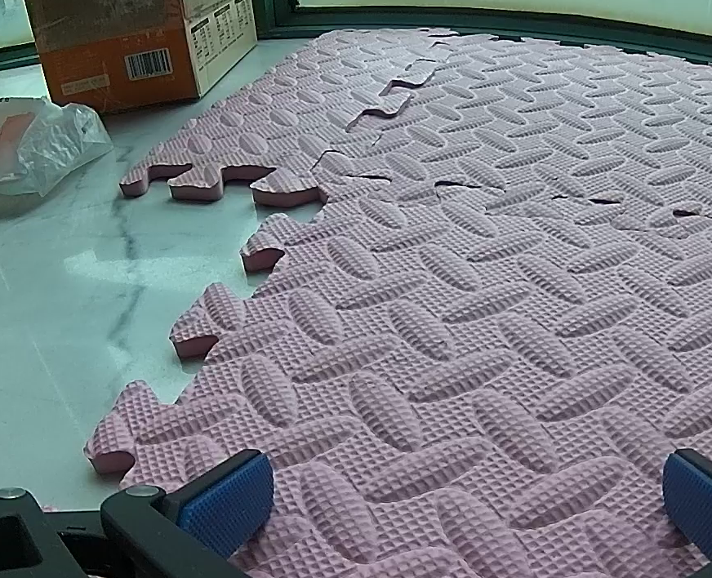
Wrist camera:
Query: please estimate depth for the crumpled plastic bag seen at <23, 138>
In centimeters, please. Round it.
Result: around 35 cm
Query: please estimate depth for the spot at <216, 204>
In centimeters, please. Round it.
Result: around 32 cm
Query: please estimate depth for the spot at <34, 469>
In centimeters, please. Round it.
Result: around 19 cm
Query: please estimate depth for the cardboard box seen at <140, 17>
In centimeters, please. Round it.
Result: around 43 cm
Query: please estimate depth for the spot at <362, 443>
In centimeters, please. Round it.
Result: around 17 cm
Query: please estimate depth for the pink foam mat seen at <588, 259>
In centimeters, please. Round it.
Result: around 23 cm
